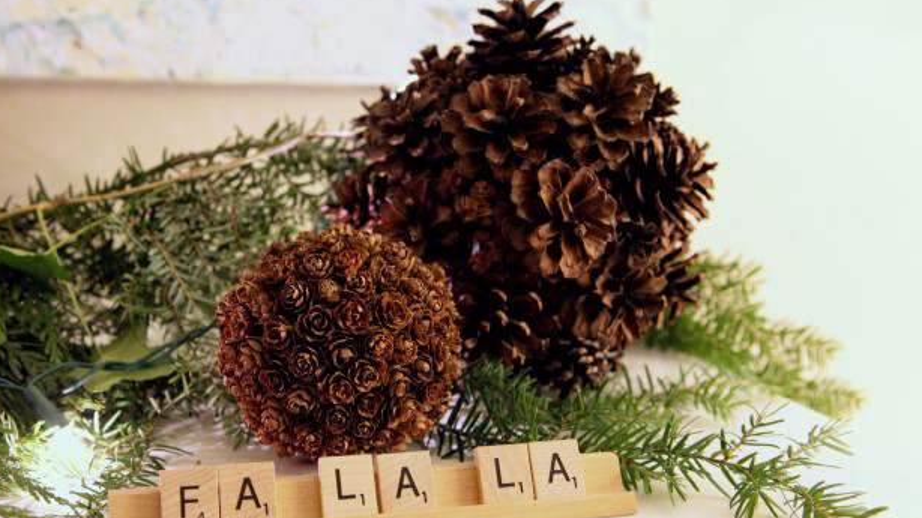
From the image, the width of the pine cone sphere ornament near [538, 191] is estimated at 14.4 cm.
